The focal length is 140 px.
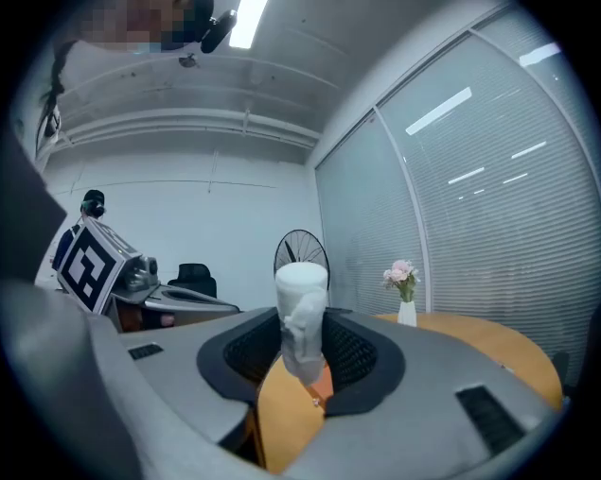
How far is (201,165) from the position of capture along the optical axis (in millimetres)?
1544

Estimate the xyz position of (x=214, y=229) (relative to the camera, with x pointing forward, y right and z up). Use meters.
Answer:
(1.521, -1.011, 0.126)

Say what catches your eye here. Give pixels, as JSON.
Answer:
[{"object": "box", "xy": [323, 383]}]

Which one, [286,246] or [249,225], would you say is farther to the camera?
[249,225]

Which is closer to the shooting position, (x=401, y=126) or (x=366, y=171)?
(x=401, y=126)

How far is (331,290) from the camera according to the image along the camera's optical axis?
159.8 cm

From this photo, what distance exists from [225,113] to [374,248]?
208.6 cm

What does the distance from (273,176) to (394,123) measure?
1.604 meters

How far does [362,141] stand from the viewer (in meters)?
1.114

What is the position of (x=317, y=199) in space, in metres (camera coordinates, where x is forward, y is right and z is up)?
(1.837, 0.226, 0.533)

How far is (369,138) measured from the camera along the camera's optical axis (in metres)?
1.042

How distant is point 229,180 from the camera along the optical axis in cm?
167.9

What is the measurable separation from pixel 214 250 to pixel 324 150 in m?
1.848

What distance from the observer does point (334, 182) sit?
1.540 metres

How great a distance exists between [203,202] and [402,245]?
80.69 inches

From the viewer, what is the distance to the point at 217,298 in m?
1.402

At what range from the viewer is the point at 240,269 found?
1.565 m

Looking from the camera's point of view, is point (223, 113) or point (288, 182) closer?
point (223, 113)
